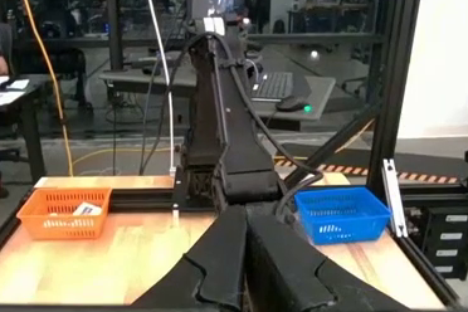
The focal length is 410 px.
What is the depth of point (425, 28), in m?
3.032
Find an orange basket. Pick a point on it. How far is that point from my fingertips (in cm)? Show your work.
Where the fingertips would meet: at (245, 225), depth ≈ 11.0 cm
Orange basket: at (45, 217), depth ≈ 73.3 cm
Forward = object depth − fingertip depth = 73.3 − 11.0 = 62.3 cm
Right of the fingertips ≈ -30.1 cm
Down from the fingertips ≈ 9.5 cm
Distance = √(forward² + right² + down²) = √(62.3² + (-30.1)² + 9.5²) = 69.8 cm
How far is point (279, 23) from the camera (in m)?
3.384
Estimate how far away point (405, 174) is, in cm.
98.7
